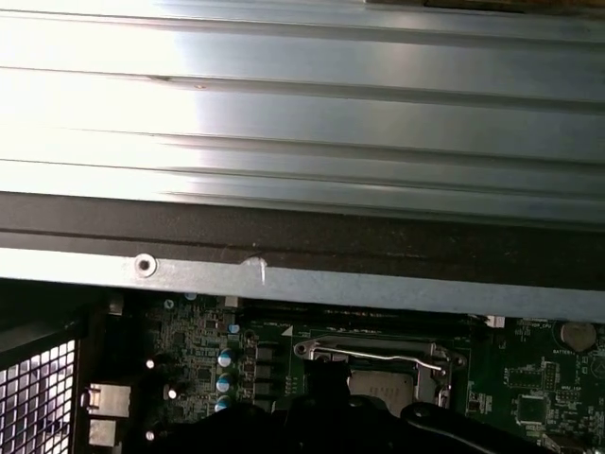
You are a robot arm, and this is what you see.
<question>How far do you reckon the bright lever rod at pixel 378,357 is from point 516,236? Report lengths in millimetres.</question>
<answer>approx. 164 millimetres</answer>
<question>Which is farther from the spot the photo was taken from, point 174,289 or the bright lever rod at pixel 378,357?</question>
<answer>the bright lever rod at pixel 378,357</answer>
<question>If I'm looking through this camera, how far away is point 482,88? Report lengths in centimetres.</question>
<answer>approx. 24.7 centimetres</answer>
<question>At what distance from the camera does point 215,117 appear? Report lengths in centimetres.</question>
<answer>approx. 25.5 centimetres</answer>
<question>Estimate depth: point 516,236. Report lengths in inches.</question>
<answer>approx. 2.9 inches</answer>
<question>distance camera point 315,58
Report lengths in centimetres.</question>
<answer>approx. 25.0 centimetres</answer>
